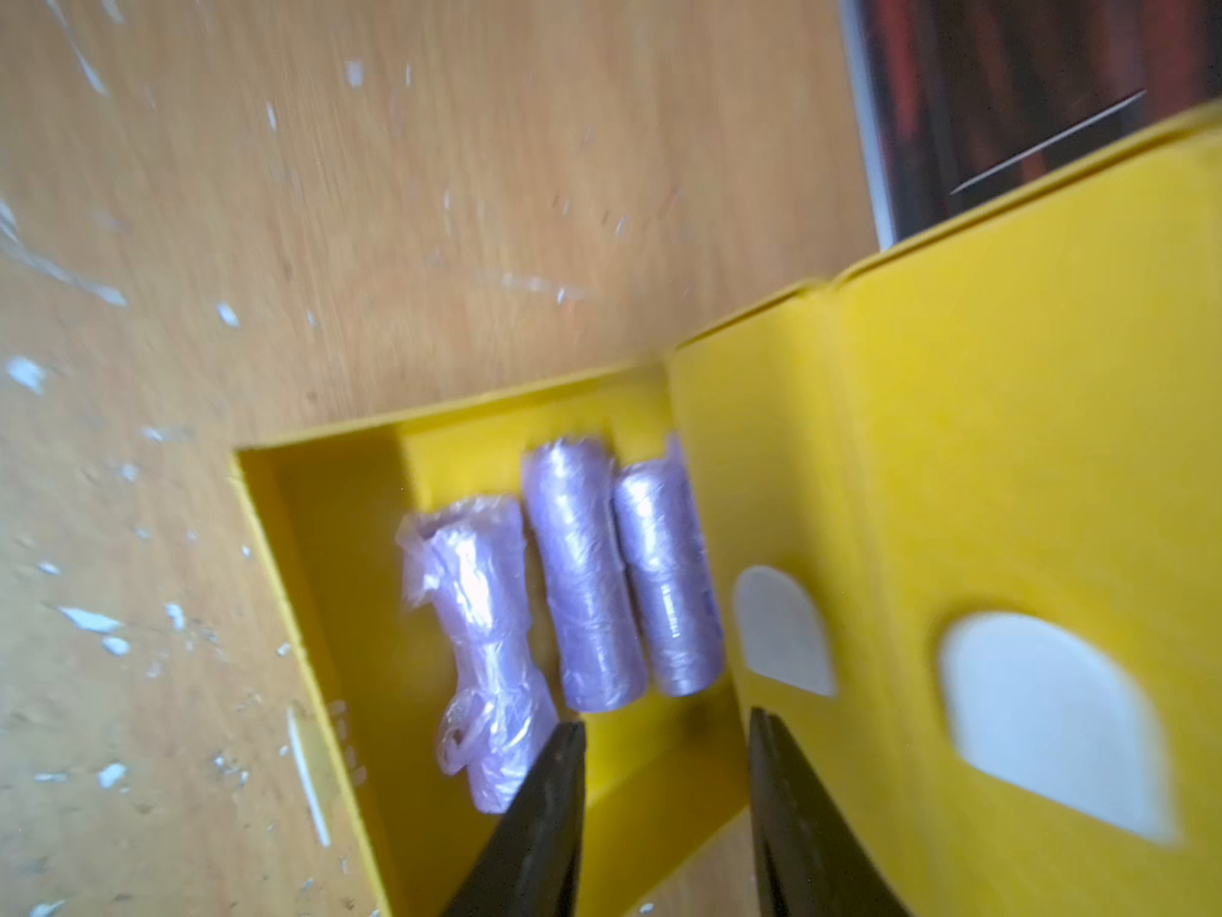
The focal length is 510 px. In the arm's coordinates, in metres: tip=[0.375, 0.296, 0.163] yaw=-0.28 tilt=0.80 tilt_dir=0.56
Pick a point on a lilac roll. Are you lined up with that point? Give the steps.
Lilac roll: at (566, 469)
Going straight down, the gripper lands at: (480, 627)
Gap right in the image ≈ 0.034 m
Gap up in the image ≈ 0.057 m
Image right, in the arm's axes = (cos(yaw), sin(yaw)) = (cos(-0.28), sin(-0.28)) = (0.961, -0.276)
Image up, in the arm's axes = (-sin(yaw), cos(yaw)) = (0.276, 0.961)
Move = gap right · image right + gap up · image up = 0.034 · (0.961, -0.276) + 0.057 · (0.276, 0.961) = (0.048, 0.045) m
Goal = tip + move = (0.375, 0.296) + (0.048, 0.045) = (0.423, 0.341) m
Distance to move = √(0.048² + 0.045²) = 0.066 m
Lined up (within 0.02 m)? 0.066 ≥ 0.02, so no
